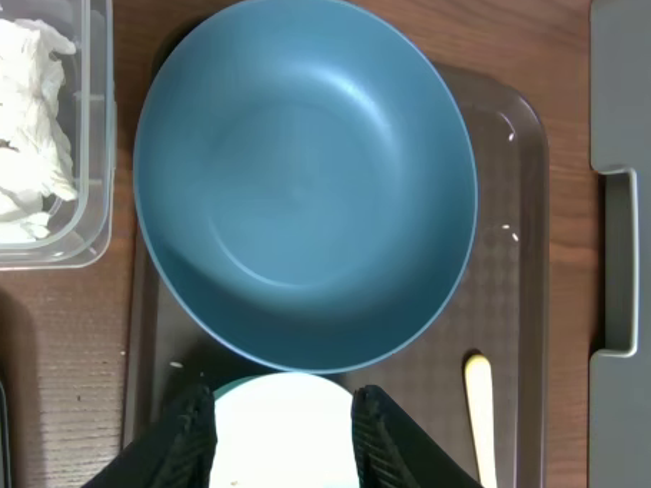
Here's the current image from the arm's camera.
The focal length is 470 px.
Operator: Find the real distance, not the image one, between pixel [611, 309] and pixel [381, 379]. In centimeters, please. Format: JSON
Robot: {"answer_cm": 22.4}
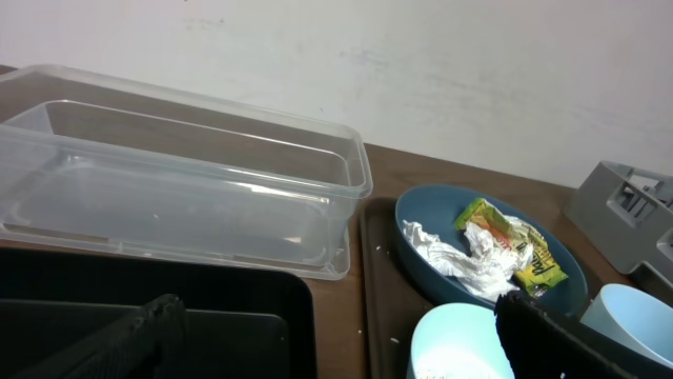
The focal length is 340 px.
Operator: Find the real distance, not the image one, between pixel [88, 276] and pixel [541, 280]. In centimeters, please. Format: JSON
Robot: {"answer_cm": 41.2}
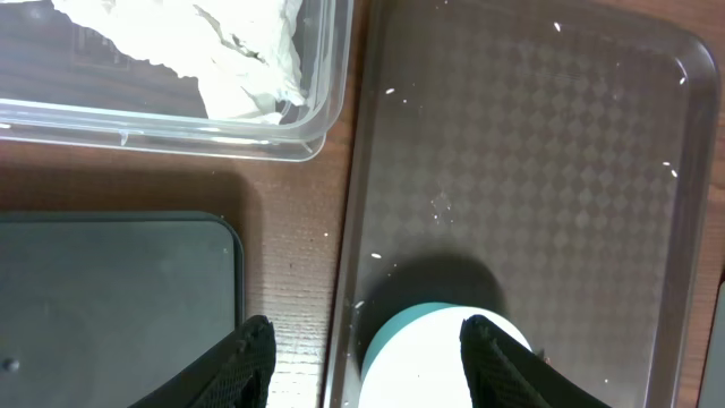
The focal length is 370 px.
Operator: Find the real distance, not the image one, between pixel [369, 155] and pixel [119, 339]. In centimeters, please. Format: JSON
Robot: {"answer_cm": 19.6}
